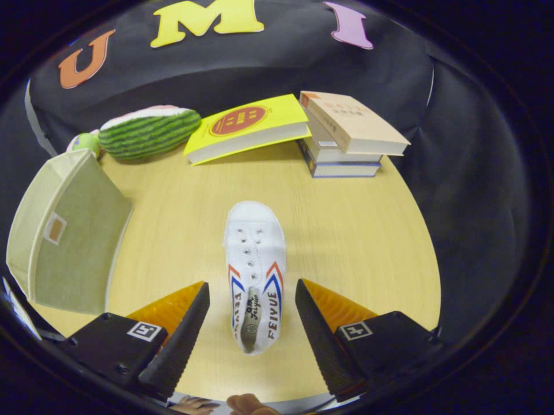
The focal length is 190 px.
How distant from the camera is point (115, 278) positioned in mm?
213

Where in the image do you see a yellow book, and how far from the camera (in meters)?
(246,127), 0.357 meters

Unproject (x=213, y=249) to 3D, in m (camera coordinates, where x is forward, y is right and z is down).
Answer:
(0.279, -0.099, 0.077)

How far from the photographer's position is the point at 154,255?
0.255m

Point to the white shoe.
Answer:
(255, 271)

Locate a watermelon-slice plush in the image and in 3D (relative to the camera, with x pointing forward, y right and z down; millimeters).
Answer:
(148, 131), at (309, -269, -195)

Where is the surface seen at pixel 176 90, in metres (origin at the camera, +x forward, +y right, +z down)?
(0.444, -0.312, -0.455)

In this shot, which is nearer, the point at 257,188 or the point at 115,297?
the point at 115,297

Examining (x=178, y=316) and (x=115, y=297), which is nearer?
(x=178, y=316)

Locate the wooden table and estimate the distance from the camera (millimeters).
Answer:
(367, 242), 323 millimeters

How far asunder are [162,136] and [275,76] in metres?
0.445

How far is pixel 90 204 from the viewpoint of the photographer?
0.584ft

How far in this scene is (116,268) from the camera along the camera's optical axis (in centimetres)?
22.4

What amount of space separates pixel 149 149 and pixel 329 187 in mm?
419

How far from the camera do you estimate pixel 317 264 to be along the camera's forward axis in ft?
0.939

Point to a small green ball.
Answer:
(85, 141)

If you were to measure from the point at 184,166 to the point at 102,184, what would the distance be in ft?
0.666

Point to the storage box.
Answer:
(67, 236)

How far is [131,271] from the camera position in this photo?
22.8 cm

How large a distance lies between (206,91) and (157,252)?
58.1 cm

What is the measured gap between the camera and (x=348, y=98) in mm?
474

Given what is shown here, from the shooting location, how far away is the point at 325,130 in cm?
38.4

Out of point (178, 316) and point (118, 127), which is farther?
point (118, 127)
